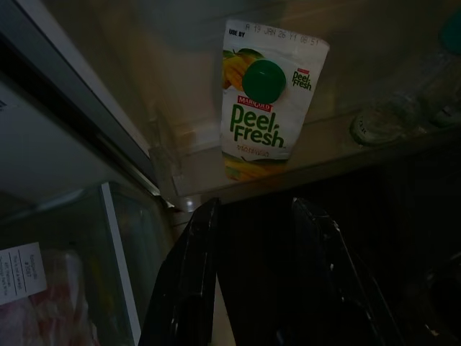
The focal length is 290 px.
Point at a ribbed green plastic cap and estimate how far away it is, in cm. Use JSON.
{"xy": [264, 81], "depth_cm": 18.1}
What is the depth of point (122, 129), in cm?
28.8
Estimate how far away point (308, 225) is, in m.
0.092
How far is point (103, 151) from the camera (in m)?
0.329
